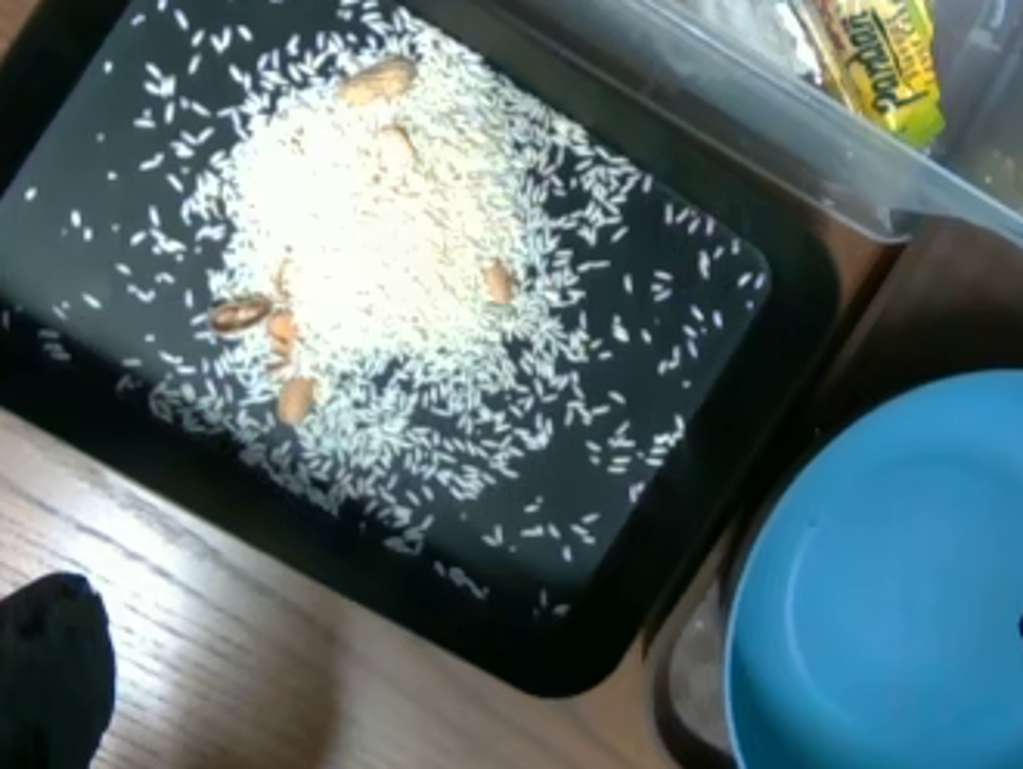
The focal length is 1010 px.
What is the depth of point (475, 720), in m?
0.382
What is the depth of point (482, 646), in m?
0.370
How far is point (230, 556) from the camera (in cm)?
36.0
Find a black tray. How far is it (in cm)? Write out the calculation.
Location: (1, 342)
Endpoints: (9, 53), (749, 464)
Apparent span = sqrt((749 - 9)^2 + (464 - 53)^2) = 846 px
Actual span: about 29.7 cm
Distance from the camera = focal length * actual span / apparent span = 1010 * 29.7 / 846 = 35.5 cm
